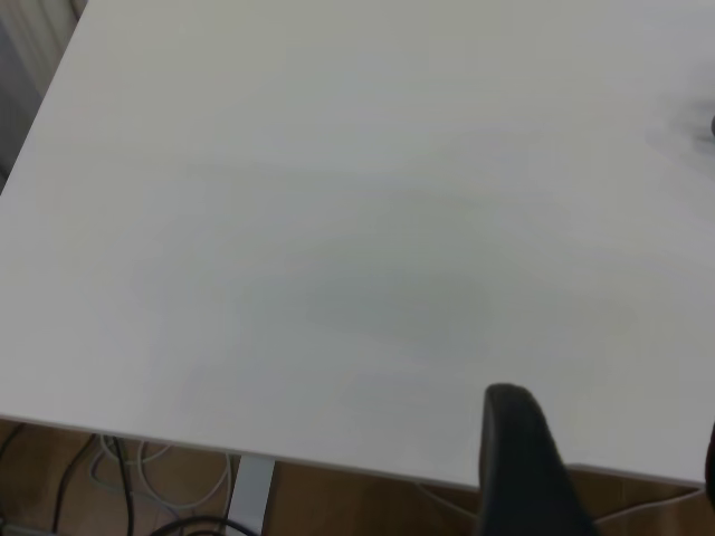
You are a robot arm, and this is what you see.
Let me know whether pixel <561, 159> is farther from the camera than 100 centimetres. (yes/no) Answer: no
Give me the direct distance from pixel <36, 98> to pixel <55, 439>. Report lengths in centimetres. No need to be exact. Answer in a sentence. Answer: Going straight from pixel <36, 98> to pixel <55, 439> covers 83 centimetres.
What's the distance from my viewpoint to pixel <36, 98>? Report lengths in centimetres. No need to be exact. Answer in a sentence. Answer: From the look of it, pixel <36, 98> is 81 centimetres from the camera.
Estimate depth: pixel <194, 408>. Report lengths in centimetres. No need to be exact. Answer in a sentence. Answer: From where the picture was taken, pixel <194, 408> is about 47 centimetres away.
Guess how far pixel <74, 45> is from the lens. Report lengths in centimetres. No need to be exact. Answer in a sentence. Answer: Along the camera's viewing axis, pixel <74, 45> is 61 centimetres out.
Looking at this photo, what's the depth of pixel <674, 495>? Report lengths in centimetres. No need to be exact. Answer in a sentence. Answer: From the viewpoint of this photo, pixel <674, 495> is 129 centimetres away.
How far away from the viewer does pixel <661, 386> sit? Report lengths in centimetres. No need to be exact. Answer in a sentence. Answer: Measured from the camera, pixel <661, 386> is 48 centimetres away.
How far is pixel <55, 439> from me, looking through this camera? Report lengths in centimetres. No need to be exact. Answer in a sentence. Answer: The z-distance from the camera to pixel <55, 439> is 139 centimetres.
